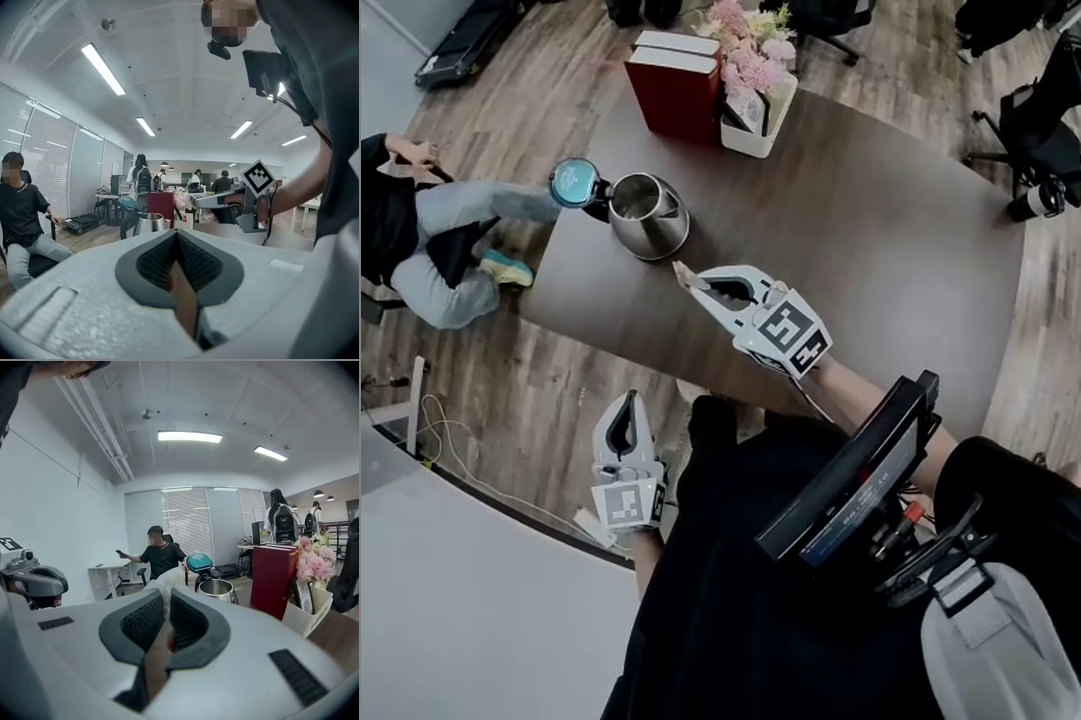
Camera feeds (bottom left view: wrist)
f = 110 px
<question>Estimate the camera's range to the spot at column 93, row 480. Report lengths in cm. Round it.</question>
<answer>144 cm</answer>
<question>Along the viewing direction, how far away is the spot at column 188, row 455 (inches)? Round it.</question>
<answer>103 in</answer>
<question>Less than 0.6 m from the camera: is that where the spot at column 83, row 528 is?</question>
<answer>no</answer>
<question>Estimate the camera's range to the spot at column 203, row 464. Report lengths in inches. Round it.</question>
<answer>106 in</answer>
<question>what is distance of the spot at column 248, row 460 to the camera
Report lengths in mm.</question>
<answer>2808 mm</answer>
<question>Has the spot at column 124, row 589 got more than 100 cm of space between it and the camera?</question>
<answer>yes</answer>
